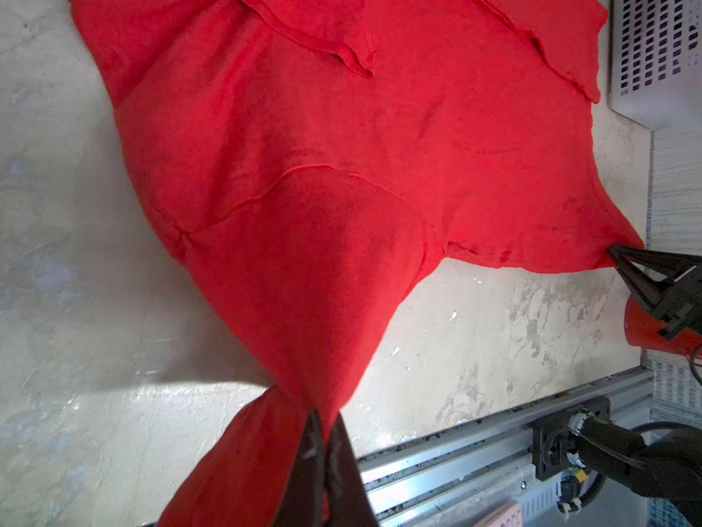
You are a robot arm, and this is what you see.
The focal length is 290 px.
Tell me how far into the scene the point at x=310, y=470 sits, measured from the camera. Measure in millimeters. 69 millimeters
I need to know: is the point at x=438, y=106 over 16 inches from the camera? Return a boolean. false
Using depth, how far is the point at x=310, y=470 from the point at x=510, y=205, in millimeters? 361 millimeters
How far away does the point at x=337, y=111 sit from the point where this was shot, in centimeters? 22.8 centimeters
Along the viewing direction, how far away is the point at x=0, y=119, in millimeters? 132 millimeters
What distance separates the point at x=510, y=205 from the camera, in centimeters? 35.5 centimeters
